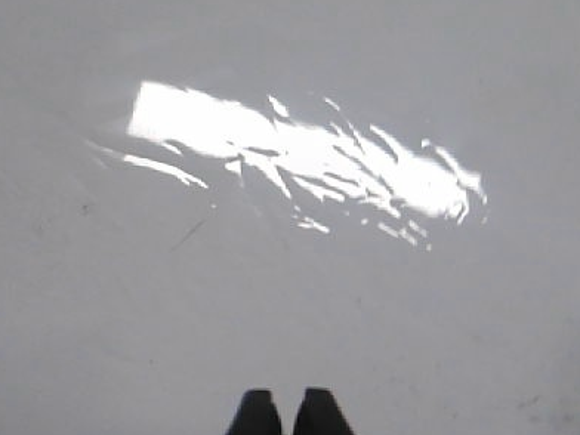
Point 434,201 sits 29.8 centimeters from the camera.
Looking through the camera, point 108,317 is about 24.0 centimeters away.
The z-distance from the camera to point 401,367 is 27.5 centimeters.
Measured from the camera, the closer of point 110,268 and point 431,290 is point 110,268.
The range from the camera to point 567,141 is 33.3 centimeters.
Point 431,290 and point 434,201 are 3.7 centimeters apart.
